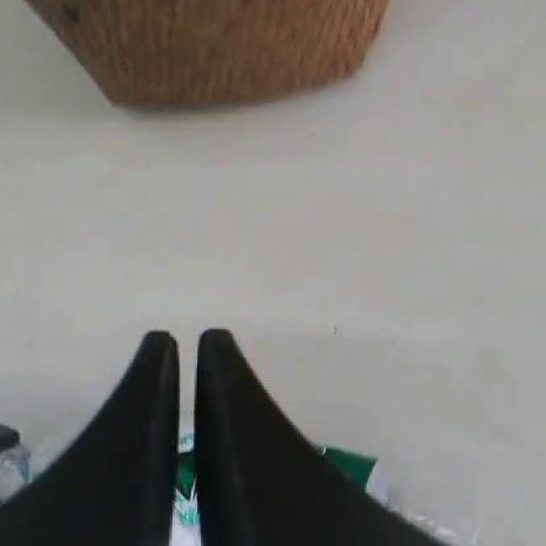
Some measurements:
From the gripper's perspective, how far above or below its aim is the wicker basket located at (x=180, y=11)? 5 centimetres up.
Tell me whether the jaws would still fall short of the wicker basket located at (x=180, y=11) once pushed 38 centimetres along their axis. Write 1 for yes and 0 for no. 0
